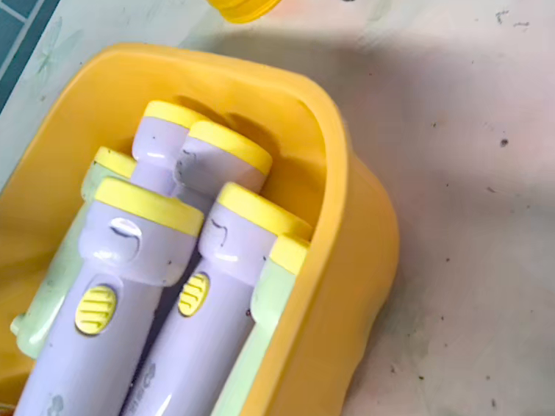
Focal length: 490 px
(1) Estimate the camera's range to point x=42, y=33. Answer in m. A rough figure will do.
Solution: 0.71 m
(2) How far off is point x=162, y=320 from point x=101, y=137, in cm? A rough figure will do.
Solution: 13 cm
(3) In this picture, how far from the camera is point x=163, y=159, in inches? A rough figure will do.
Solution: 10 in
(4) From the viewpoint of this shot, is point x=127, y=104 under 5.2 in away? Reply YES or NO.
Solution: NO
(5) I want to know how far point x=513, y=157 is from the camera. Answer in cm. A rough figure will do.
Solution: 19 cm
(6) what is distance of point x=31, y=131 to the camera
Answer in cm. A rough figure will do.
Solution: 55 cm
